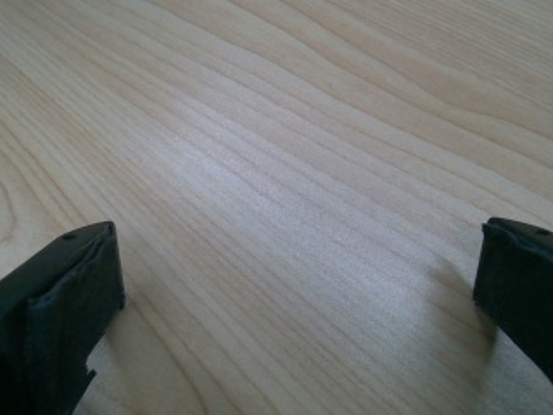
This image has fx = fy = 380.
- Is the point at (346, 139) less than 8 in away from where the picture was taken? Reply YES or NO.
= YES.
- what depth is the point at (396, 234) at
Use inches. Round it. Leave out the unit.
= 4
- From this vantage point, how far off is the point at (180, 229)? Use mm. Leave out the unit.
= 104
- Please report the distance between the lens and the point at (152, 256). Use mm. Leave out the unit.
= 100
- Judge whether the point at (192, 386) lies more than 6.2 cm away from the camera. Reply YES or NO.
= YES.
